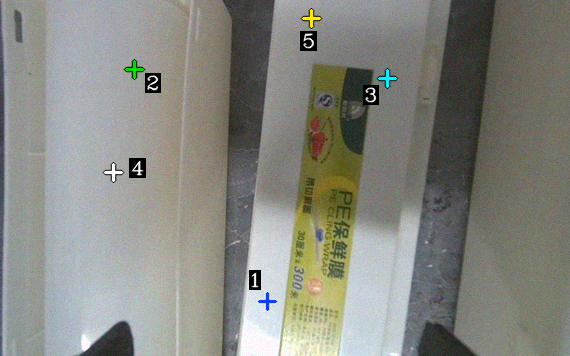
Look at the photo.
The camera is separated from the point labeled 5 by 13.1 cm.
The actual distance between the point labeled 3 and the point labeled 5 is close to 4.1 cm.
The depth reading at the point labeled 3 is 12.9 cm.
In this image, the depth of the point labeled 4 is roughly 12.9 cm.
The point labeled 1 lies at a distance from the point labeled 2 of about 11.2 cm.
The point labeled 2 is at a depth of 12.7 cm.
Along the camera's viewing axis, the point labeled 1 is 14.4 cm out.
